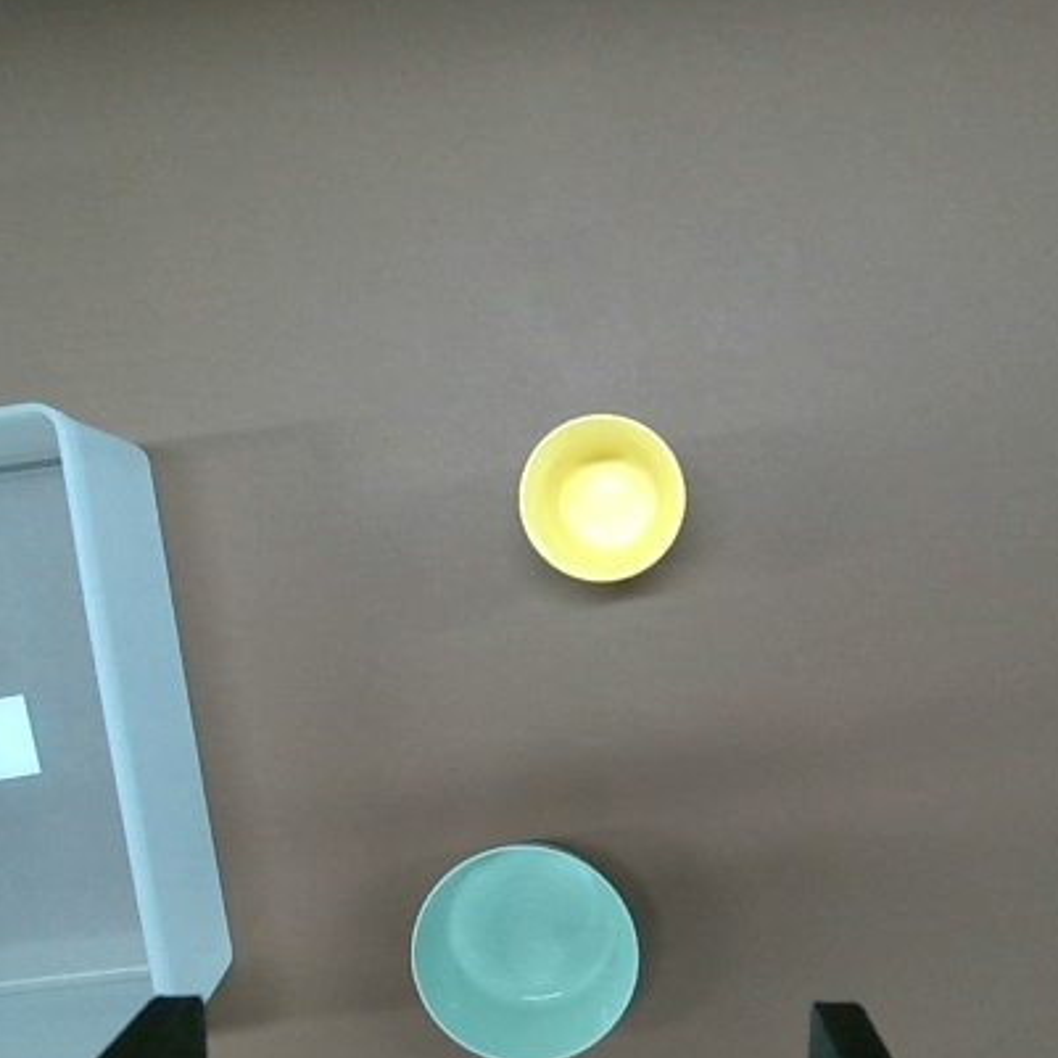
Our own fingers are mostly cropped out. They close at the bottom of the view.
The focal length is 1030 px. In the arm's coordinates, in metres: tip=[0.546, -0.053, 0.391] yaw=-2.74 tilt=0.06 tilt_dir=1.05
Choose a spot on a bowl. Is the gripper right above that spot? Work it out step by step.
Bowl: pixel (526, 943)
Where the gripper would land: (592, 656)
Offset right in the image ≈ -0.040 m
Offset up in the image ≈ -0.163 m
Image right, in the arm's axes = (cos(yaw), sin(yaw)) = (cos(-2.74), sin(-2.74)) = (-0.920, -0.391)
Image up, in the arm's axes = (-sin(yaw), cos(yaw)) = (0.391, -0.920)
Move = offset right × image right + offset up × image up = -0.040 × (-0.920, -0.391) + (-0.163) × (0.391, -0.920) = (-0.027, 0.166) m
Target = tip + move = (0.546, -0.053) + (-0.027, 0.166) = (0.519, 0.113) m
Distance to move = √((-0.027)² + 0.166²) = 0.168 m
Lined up (within 0.02 m)? 0.168 ≥ 0.02, so no
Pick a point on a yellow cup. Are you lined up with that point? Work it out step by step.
Yellow cup: pixel (602, 494)
Where the gripper would land: (592, 656)
Offset right in the image ≈ 0.008 m
Offset up in the image ≈ 0.087 m
Image right, in the arm's axes = (cos(yaw), sin(yaw)) = (cos(-2.74), sin(-2.74)) = (-0.920, -0.391)
Image up, in the arm's axes = (-sin(yaw), cos(yaw)) = (0.391, -0.920)
Move = offset right × image right + offset up × image up = 0.008 × (-0.920, -0.391) + 0.087 × (0.391, -0.920) = (0.027, -0.083) m
Target = tip + move = (0.546, -0.053) + (0.027, -0.083) = (0.573, -0.136) m
Distance to move = √(0.027² + (-0.083)²) = 0.087 m
Lined up (within 0.02 m)? 0.087 ≥ 0.02, so no
